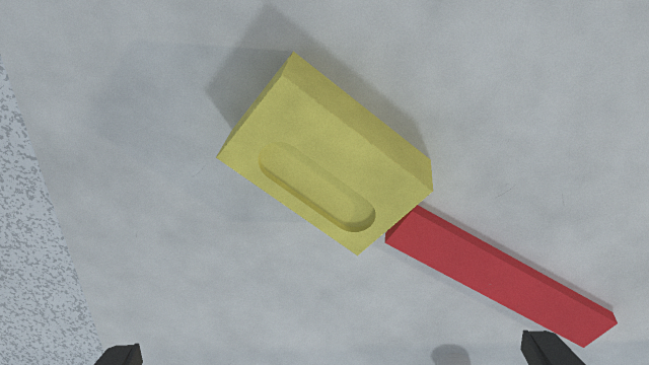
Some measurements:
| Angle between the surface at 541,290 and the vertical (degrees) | 90° |
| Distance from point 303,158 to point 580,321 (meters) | 0.24m |
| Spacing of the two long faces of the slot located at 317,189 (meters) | 0.03m |
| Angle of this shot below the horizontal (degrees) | 56° |
